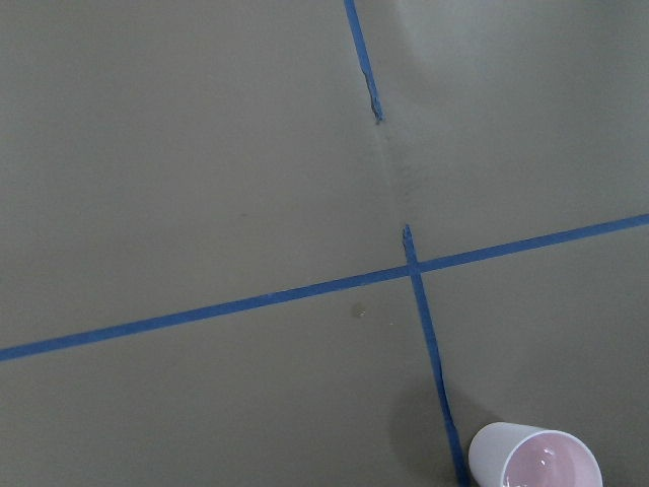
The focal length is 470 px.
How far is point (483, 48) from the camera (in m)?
0.51
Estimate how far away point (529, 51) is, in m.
0.52
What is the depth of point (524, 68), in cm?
51.3
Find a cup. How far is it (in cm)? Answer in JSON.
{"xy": [566, 464], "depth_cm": 41.5}
